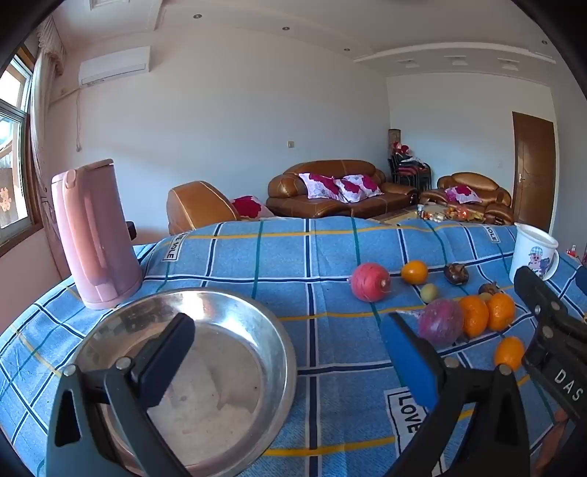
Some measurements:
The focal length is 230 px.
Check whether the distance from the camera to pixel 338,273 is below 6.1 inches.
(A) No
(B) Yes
(A)
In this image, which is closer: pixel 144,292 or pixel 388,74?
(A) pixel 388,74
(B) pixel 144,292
(B)
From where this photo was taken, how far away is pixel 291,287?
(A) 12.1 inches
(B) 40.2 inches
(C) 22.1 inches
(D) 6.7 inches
(A)
